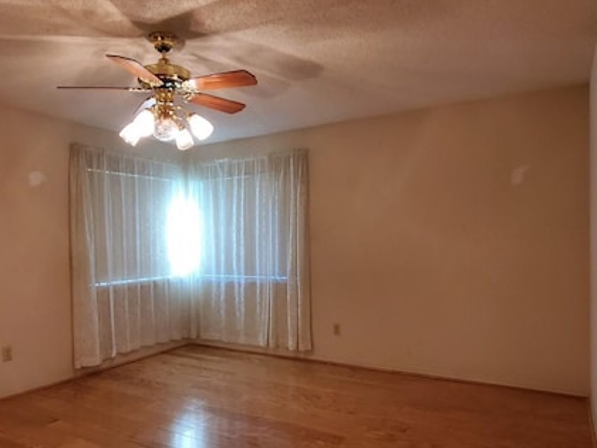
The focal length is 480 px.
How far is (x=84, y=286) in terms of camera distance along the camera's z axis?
4050 mm

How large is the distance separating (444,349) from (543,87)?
7.16 feet

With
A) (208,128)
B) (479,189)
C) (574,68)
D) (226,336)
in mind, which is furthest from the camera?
(226,336)

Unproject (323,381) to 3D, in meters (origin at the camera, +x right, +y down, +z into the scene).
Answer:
(0.20, 1.33, 4.03)

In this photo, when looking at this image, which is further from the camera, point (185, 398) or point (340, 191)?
point (340, 191)

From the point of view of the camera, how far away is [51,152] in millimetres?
3909

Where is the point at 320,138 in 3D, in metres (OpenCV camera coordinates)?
(0.20, -0.82, 4.63)

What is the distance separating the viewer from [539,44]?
2846mm

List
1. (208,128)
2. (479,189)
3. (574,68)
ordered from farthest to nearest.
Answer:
(479,189)
(574,68)
(208,128)

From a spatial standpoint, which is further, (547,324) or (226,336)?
(226,336)

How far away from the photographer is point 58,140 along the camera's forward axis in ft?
13.0

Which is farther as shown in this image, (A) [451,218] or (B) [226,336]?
(B) [226,336]

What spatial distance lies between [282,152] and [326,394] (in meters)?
2.32

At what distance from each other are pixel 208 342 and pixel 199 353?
1.00 ft

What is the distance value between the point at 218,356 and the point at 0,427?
7.21ft

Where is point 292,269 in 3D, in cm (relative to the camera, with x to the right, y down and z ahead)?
(-7, 45, 469)

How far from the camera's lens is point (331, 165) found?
458cm

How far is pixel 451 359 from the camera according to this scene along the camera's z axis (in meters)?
4.10

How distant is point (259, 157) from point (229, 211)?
661 mm

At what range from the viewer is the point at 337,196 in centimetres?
455

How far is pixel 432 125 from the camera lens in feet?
13.6

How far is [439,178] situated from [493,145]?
1.55ft

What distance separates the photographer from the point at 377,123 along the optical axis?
14.4 ft
